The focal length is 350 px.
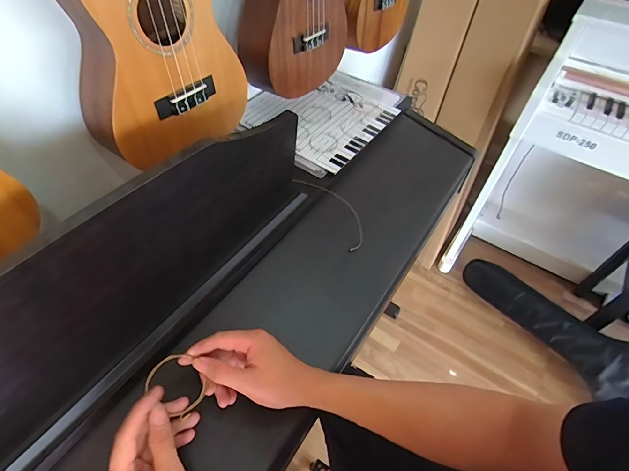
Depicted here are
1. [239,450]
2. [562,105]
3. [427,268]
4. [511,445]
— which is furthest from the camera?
[427,268]

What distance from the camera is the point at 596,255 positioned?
1269 millimetres

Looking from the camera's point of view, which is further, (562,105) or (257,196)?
(562,105)

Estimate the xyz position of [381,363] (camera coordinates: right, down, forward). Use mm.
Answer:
(229, 435, 1193)

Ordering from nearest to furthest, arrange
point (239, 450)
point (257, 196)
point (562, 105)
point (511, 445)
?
point (511, 445), point (239, 450), point (257, 196), point (562, 105)

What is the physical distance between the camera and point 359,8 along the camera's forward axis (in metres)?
0.663

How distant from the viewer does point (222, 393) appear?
37.9 cm

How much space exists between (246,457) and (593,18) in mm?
1180

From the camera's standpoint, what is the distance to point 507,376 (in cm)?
114.4

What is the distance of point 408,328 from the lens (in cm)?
125.3

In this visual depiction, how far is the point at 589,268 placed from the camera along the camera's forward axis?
129.6 cm

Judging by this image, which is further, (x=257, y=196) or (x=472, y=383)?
(x=472, y=383)

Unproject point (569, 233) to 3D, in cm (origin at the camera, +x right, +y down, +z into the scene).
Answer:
(94.3, -0.8, 129.4)

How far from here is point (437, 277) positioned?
140.7 cm

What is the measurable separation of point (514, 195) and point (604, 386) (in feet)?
2.433

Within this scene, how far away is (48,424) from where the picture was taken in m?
0.351

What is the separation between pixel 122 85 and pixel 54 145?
0.140m

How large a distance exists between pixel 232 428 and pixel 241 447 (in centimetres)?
2.3

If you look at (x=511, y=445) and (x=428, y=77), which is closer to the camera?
(x=511, y=445)

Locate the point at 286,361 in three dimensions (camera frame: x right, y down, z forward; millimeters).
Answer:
(-31, 137, 381)

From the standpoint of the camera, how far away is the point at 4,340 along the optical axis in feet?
0.916

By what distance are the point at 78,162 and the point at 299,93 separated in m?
0.365

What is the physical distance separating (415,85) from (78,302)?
111.5 cm
